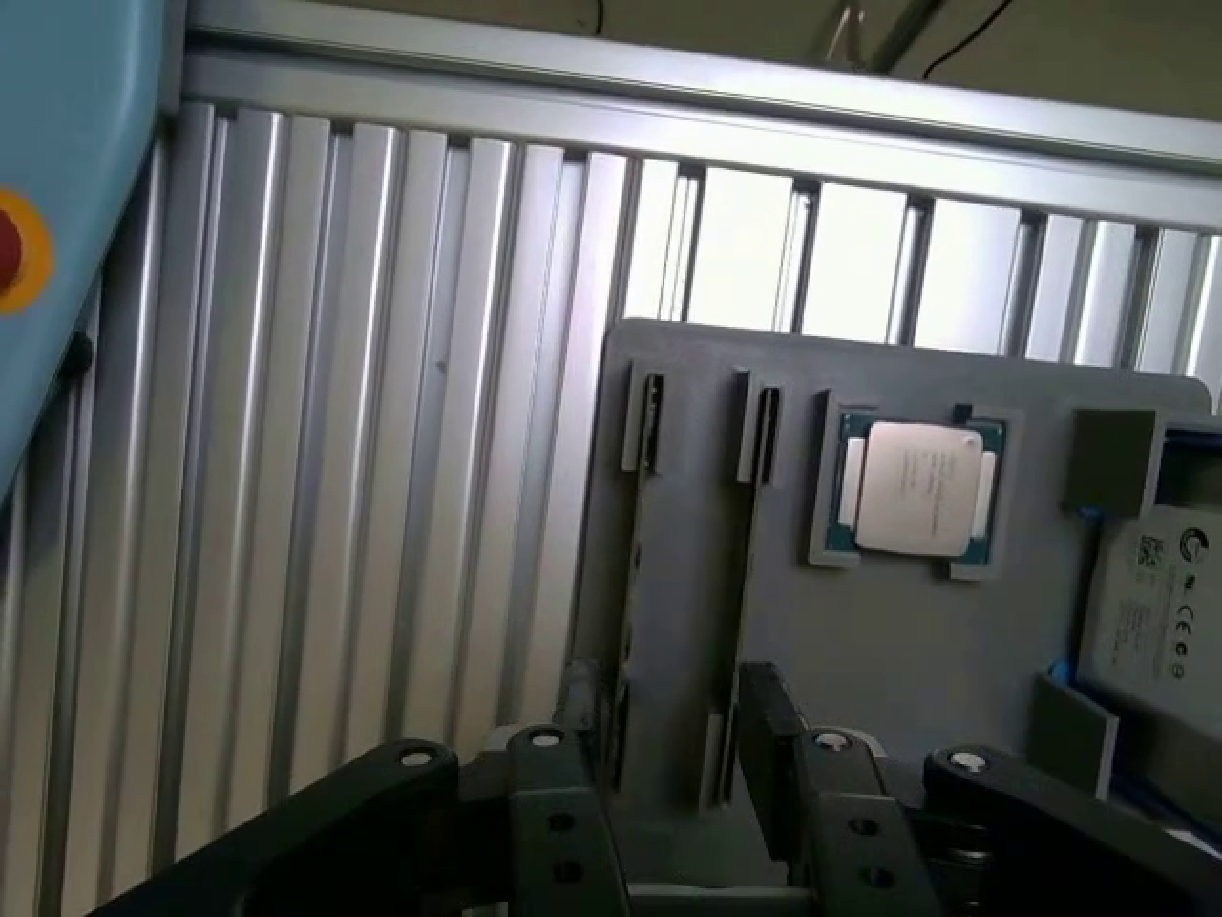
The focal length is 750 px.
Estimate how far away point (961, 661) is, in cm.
25.8
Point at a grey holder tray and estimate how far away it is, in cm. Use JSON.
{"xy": [905, 650], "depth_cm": 25.7}
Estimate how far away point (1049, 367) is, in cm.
25.1
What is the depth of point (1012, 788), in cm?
9.3
